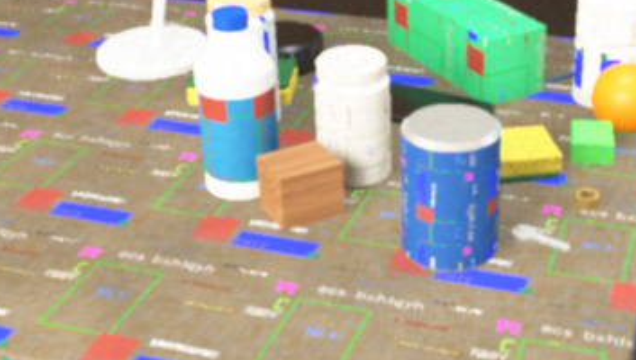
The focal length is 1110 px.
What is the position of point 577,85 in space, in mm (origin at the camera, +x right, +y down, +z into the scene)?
(256, -93, 1077)

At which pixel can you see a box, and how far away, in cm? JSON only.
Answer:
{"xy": [467, 36], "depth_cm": 108.2}

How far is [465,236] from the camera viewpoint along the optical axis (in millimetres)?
813

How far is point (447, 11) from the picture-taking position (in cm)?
111.8

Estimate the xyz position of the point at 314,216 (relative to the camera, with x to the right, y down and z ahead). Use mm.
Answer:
(-3, 30, 904)

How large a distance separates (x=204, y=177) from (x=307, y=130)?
0.12m

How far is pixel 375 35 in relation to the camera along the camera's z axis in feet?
4.14

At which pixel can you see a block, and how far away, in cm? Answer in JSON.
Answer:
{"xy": [591, 143], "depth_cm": 96.1}

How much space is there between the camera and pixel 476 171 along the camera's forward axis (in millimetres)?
789

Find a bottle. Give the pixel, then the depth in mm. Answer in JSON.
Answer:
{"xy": [235, 105], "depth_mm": 903}

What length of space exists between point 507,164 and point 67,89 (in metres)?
0.48

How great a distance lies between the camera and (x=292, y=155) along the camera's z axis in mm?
909

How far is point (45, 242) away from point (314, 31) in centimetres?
41.1

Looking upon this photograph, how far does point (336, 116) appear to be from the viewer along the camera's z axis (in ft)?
3.00

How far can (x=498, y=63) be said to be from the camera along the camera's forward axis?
106.6cm

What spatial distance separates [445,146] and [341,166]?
0.14 metres

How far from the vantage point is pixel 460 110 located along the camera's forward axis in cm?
82.5
